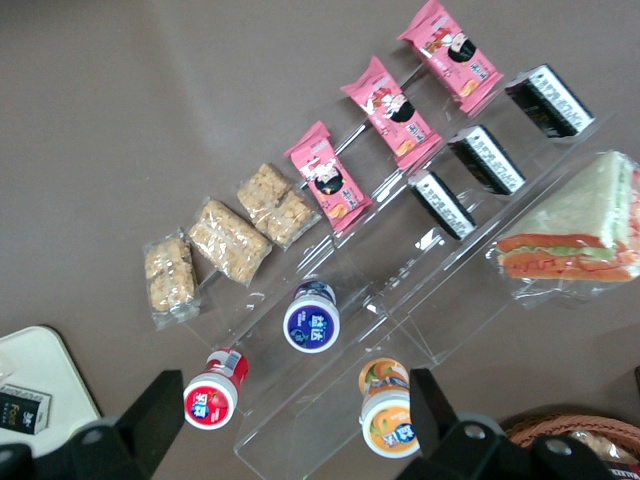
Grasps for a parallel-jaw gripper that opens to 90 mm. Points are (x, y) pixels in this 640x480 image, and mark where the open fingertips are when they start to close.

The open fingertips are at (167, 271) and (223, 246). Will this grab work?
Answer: No

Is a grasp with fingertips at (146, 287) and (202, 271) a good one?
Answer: Yes

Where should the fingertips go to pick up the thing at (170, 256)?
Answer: [[145, 287], [202, 268]]

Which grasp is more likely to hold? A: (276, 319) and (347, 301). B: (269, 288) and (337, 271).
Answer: A

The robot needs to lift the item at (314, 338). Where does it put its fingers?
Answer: [[277, 309], [349, 322]]

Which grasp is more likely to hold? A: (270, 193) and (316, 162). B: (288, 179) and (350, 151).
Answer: B

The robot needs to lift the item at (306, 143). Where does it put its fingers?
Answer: [[305, 193], [352, 164]]

